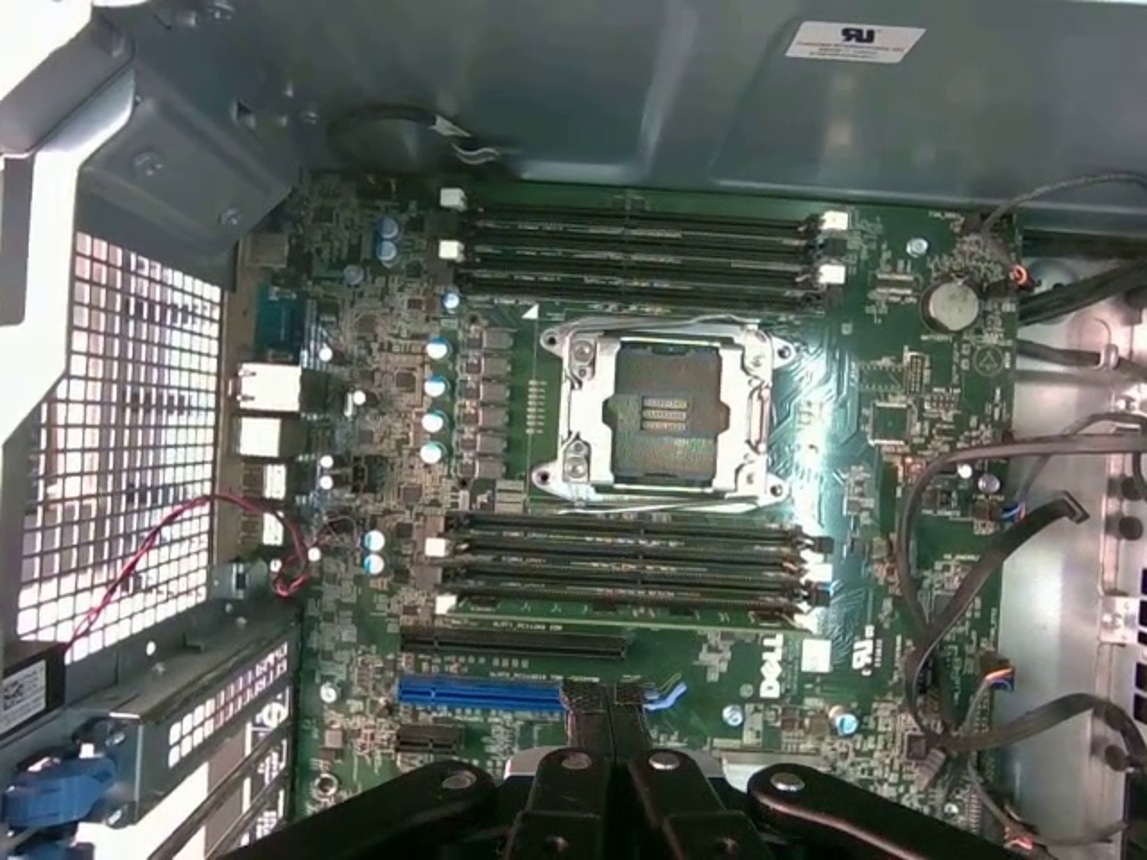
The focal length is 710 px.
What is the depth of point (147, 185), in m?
0.182
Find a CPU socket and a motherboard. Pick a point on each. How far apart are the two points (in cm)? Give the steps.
CPU socket: pixel (664, 420), depth ≈ 28.5 cm
Motherboard: pixel (603, 434), depth ≈ 28.1 cm
Difference across the image ≈ 2.5 cm
Depth difference = 28.5 - 28.1 = 0.4 cm
Distance = sqrt(difference across the image^2 + depth difference^2) = sqrt(2.5^2 + 0.4^2) = 2.5 cm
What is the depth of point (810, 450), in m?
0.288
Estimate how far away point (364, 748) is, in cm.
28.9
